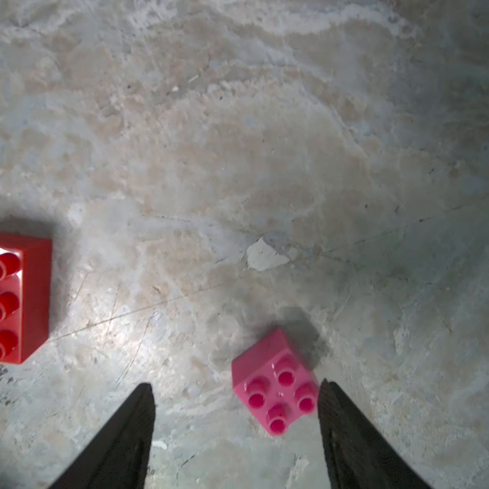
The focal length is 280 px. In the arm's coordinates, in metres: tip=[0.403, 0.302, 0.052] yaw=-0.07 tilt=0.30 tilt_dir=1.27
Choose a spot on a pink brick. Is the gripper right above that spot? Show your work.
Pink brick: at (273, 382)
Spot straight below the gripper: (223, 332)
Error right in the image ≈ 0.022 m
Error up in the image ≈ -0.012 m
Image right, in the arm's axes = (cos(yaw), sin(yaw)) = (cos(-0.07), sin(-0.07)) = (0.998, -0.070)
Image up, in the arm's axes = (-sin(yaw), cos(yaw)) = (0.070, 0.998)
Move = error right × image right + error up × image up = 0.022 × (0.998, -0.070) + (-0.012) × (0.070, 0.998) = (0.021, -0.014) m
New position = tip + move = (0.403, 0.302) + (0.021, -0.014) = (0.424, 0.288) m
Distance to move = √(0.021² + (-0.014)²) = 0.025 m
Lined up (within 0.02 m)? 0.025 ≥ 0.02, so no
